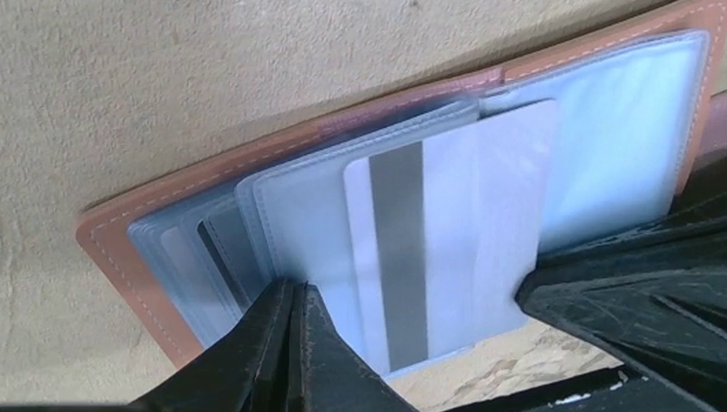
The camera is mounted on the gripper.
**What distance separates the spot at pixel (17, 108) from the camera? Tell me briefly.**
From the viewpoint of this photo, the spot at pixel (17, 108) is 10.6 cm away.

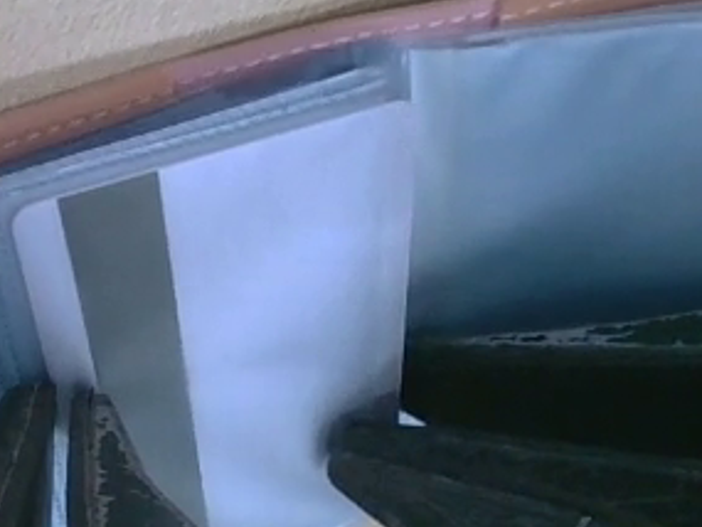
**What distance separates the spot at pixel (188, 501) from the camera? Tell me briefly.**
From the viewpoint of this photo, the spot at pixel (188, 501) is 17.1 cm away.

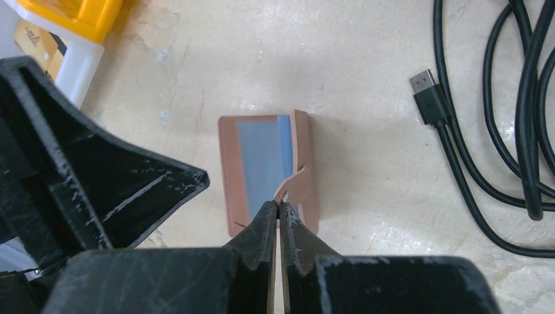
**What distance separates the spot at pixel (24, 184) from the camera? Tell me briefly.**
From the viewpoint of this photo, the spot at pixel (24, 184) is 11.6 cm away.

